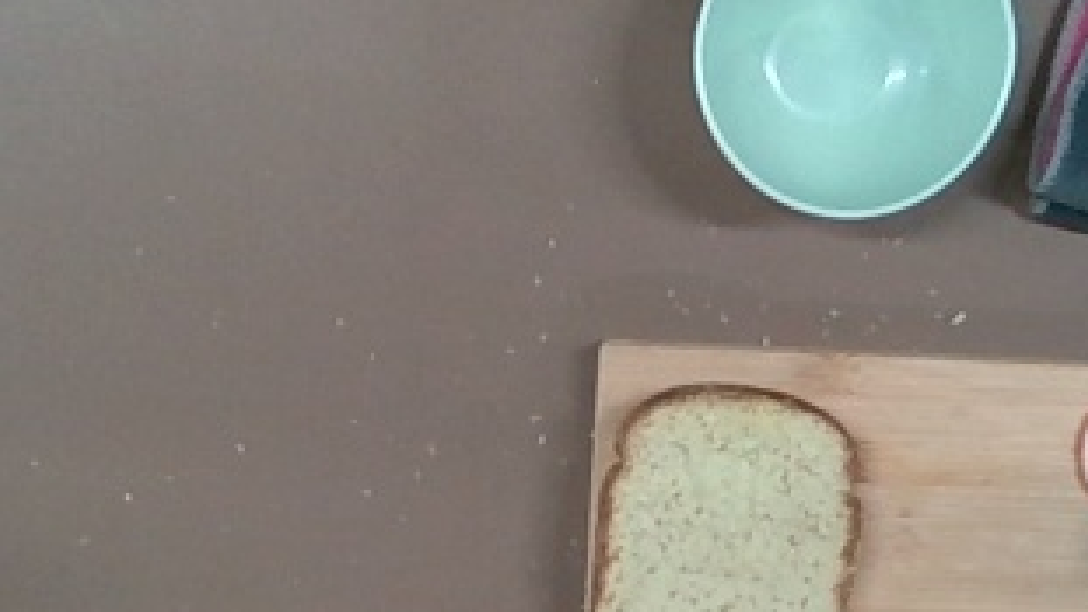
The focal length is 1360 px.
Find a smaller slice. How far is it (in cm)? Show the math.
Pixel: (729, 498)
Edge pixels: (597, 538), (851, 564)
Apparent size = sqrt((851 - 597)^2 + (564 - 538)^2) = 255 px
True size ≈ 10.9 cm
Depth = focal length * true size / apparent size = 1360 * 10.9 / 255 = 58.1 cm
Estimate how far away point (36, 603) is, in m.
0.603
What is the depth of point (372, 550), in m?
0.596
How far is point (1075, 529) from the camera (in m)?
0.575
